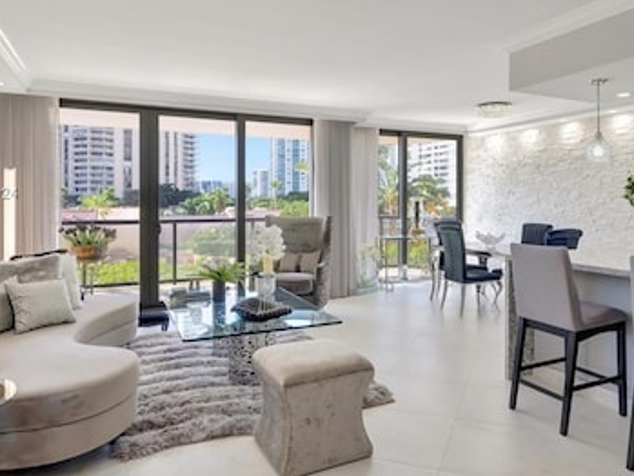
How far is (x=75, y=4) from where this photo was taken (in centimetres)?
323

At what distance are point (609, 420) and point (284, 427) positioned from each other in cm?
197

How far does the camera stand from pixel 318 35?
3.68 m

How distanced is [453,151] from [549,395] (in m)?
5.72

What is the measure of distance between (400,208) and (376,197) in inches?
25.8

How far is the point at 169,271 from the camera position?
6.33 meters

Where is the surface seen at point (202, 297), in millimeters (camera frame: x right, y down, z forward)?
(-912, 465, 4401)

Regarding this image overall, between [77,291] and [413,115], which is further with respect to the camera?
[413,115]

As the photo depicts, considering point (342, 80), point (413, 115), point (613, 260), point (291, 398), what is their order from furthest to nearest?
point (413, 115), point (342, 80), point (613, 260), point (291, 398)

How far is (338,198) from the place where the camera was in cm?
702

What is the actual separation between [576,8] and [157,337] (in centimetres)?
429

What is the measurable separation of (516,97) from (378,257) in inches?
120

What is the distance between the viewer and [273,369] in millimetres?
2621

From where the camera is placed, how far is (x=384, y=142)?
777 cm

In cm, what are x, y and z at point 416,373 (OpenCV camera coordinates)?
(76, 100, 391)

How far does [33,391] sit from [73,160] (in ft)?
12.7

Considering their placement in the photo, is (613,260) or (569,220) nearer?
(613,260)

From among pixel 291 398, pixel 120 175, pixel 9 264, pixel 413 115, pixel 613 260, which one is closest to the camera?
pixel 291 398

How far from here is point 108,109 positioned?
591cm

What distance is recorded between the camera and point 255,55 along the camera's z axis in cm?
427

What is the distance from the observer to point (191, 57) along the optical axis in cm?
437

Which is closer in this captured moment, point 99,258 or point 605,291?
point 605,291

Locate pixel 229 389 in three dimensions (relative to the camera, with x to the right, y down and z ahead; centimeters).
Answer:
(-55, 98, 358)
